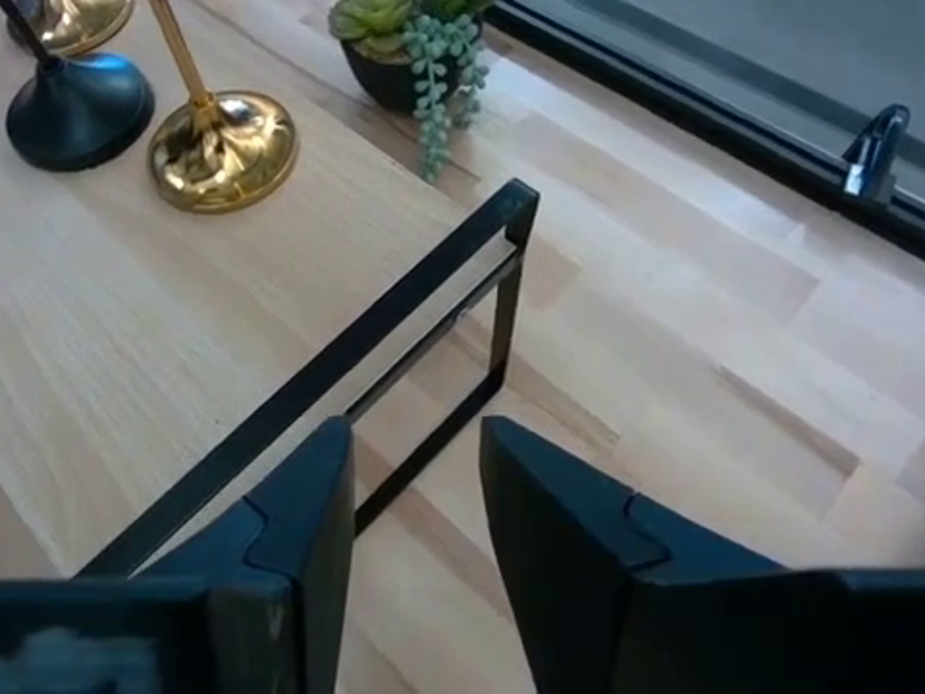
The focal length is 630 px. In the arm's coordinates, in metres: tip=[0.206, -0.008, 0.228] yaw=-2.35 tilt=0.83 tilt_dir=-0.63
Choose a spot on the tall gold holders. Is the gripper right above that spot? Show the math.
Tall gold holders: at (211, 135)
Spot straight below the gripper: (464, 583)
Offset right in the picture ≈ -0.091 m
Offset up in the picture ≈ 0.159 m
Picture right, in the arm's axes = (cos(yaw), sin(yaw)) = (cos(-2.35), sin(-2.35)) = (-0.703, -0.711)
Picture up, in the arm's axes = (-sin(yaw), cos(yaw)) = (0.711, -0.703)
Move = offset right × picture right + offset up × picture up = -0.091 × (-0.703, -0.711) + 0.159 × (0.711, -0.703) = (0.177, -0.047) m
Goal = tip + move = (0.206, -0.008) + (0.177, -0.047) = (0.383, -0.055) m
Distance to move = √(0.177² + (-0.047)²) = 0.183 m
Lined up (within 0.02 m)? 0.183 ≥ 0.02, so no
